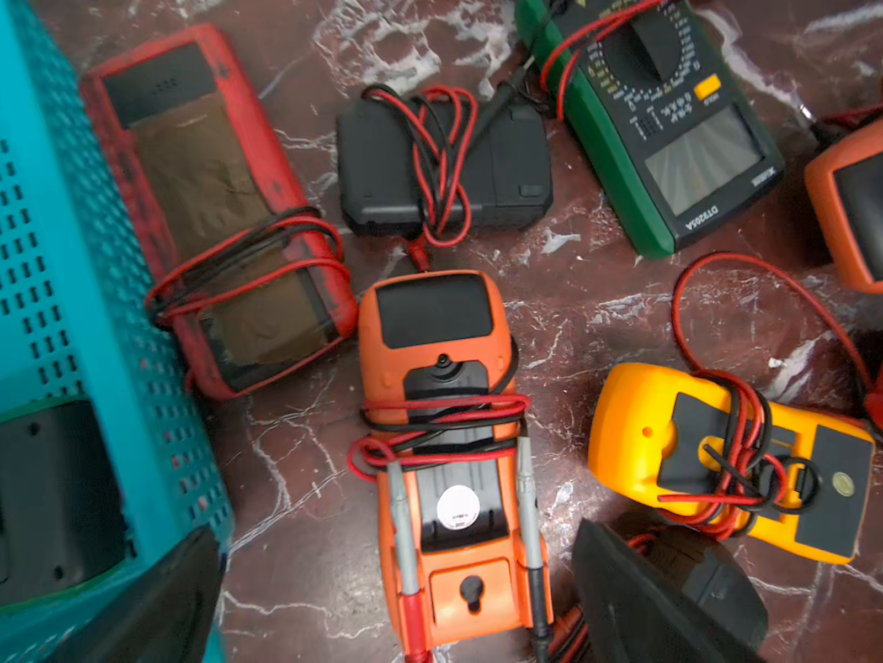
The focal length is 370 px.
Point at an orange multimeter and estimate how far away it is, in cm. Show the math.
Location: (463, 548)
Edges: (375, 478), (529, 461)
Span in pixels = sqrt((529 - 375)^2 + (478 - 461)^2) = 155 px
Real span ≈ 7.5 cm
Distance from the camera = focal length * real span / span in pixels = 370 * 7.5 / 155 = 17.9 cm
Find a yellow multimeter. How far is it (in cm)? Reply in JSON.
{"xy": [661, 412], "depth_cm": 18.1}
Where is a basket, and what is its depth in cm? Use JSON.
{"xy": [10, 279], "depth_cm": 22.4}
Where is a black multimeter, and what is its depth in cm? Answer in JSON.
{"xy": [680, 148], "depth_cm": 20.6}
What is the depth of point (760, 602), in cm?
18.4
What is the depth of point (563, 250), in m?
0.231
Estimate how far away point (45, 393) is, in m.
0.218
